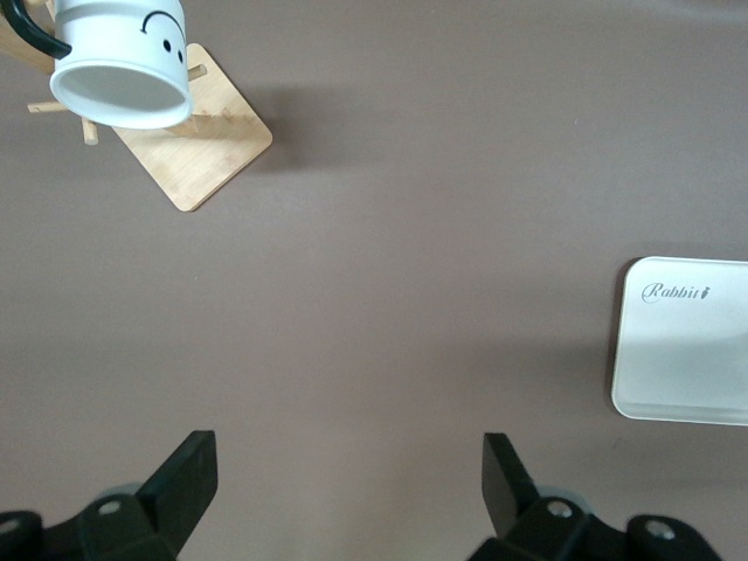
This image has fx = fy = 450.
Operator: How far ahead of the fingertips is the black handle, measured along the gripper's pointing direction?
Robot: 12.8 centimeters.
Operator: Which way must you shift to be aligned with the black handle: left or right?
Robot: Left.
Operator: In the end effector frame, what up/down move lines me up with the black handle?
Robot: 20.9 centimeters up.
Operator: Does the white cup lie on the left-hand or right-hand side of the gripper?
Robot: Left.
